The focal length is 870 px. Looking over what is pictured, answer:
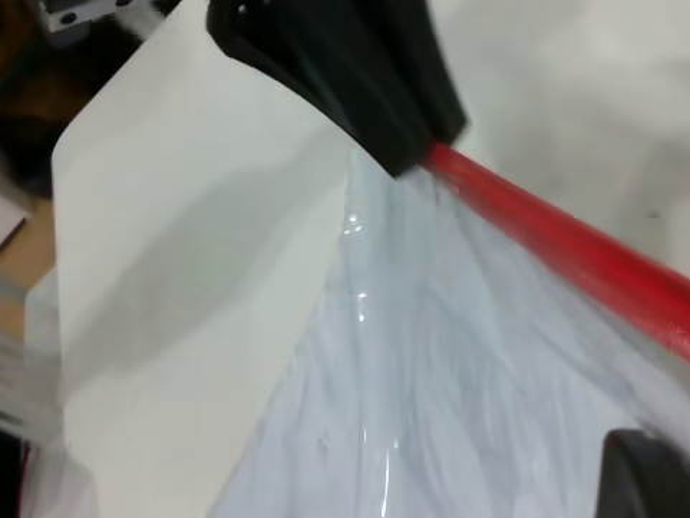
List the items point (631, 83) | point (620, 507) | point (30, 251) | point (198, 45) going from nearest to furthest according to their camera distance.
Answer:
point (620, 507)
point (631, 83)
point (198, 45)
point (30, 251)

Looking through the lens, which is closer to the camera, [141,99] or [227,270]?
[227,270]

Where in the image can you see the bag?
[431,428]

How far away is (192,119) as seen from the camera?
0.643 meters

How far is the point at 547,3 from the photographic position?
0.426 m

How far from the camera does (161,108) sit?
2.273ft

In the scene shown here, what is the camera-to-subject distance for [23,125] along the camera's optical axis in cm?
203.7

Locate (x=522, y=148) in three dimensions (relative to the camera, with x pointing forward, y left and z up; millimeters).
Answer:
(390, -79, 49)

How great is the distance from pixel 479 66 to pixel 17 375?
3.266 ft

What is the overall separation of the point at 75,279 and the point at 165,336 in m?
0.158

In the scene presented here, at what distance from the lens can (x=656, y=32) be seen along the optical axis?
1.199 feet

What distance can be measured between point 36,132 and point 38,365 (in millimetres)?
900

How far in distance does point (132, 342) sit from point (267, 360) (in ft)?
0.453

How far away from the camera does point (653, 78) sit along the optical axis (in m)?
0.355

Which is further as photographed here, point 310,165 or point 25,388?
point 25,388

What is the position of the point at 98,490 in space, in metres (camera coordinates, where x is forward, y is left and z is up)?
(0.486, 0.136, -0.128)

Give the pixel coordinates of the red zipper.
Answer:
(603, 270)

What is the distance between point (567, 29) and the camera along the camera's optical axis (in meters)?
0.406

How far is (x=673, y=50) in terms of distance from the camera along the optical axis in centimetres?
35.4
